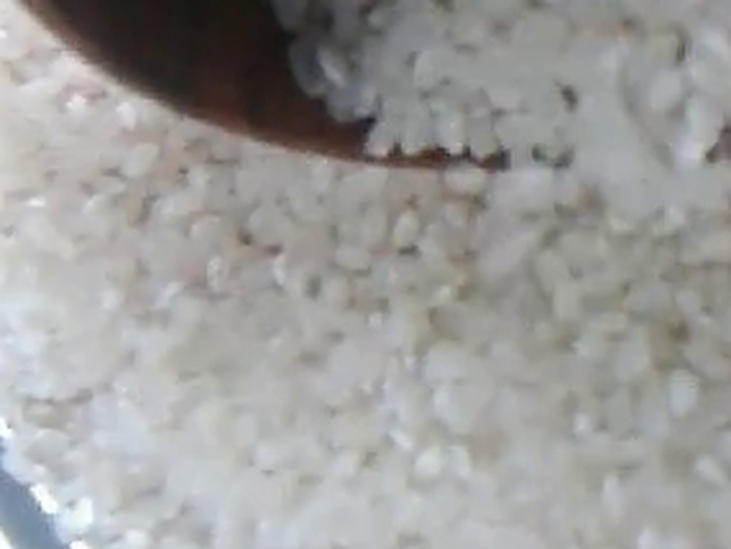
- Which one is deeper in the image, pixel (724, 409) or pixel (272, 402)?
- Of pixel (272, 402) and pixel (724, 409), the more remote from the camera is pixel (272, 402).
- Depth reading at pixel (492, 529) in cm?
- From the look of it, pixel (492, 529) is 13.0 centimeters from the camera.
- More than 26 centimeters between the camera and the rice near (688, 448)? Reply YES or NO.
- NO
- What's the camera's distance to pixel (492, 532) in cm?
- From the viewpoint of this photo, pixel (492, 532) is 13.0 centimeters away.
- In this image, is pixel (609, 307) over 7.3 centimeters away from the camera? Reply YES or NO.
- YES
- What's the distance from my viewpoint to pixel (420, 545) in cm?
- The distance from the camera to pixel (420, 545) is 13.5 centimeters.
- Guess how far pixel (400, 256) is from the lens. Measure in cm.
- The range from the camera to pixel (400, 256) is 13.6 centimeters.
